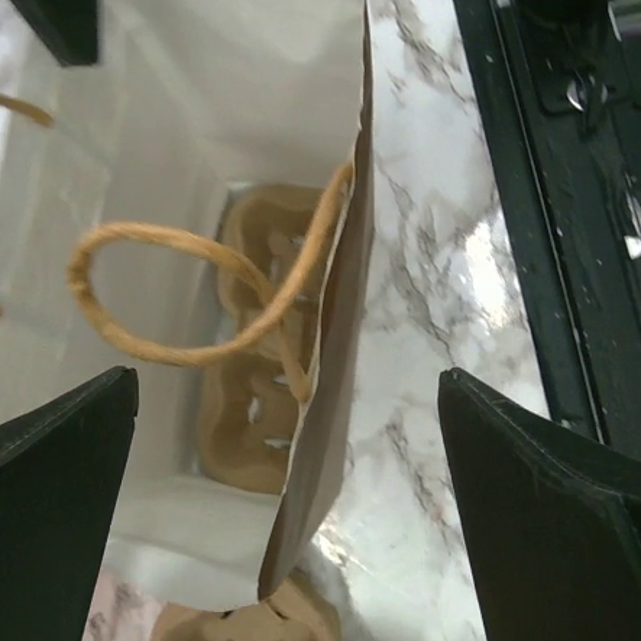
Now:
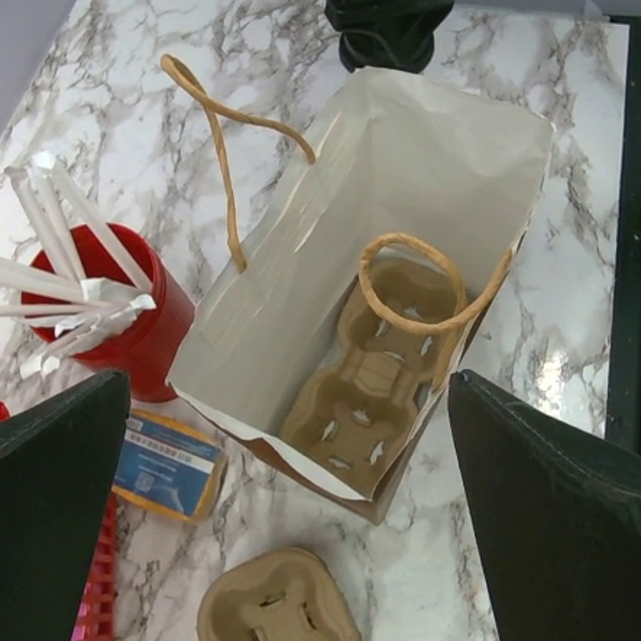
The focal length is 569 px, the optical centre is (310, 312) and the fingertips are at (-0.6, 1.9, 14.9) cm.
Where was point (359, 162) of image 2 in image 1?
[139, 96]
